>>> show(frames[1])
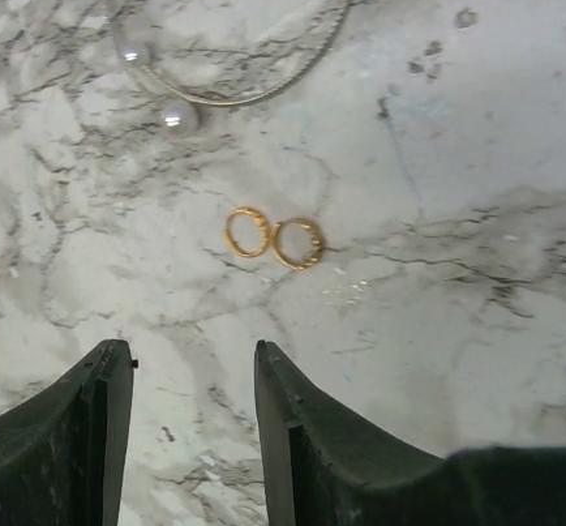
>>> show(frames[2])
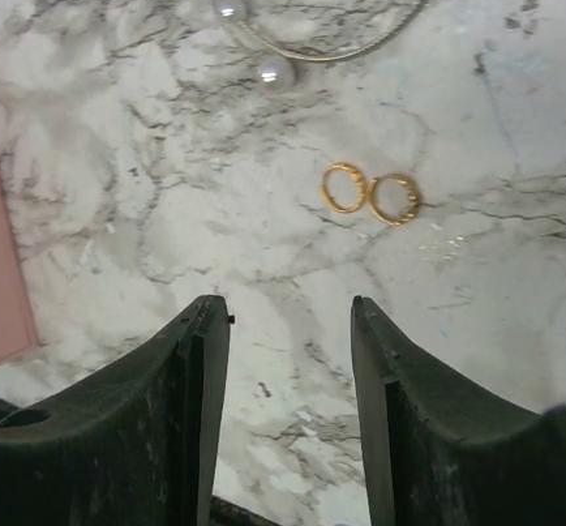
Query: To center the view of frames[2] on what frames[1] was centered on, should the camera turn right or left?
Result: right
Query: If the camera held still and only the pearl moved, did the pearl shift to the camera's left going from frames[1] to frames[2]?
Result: no
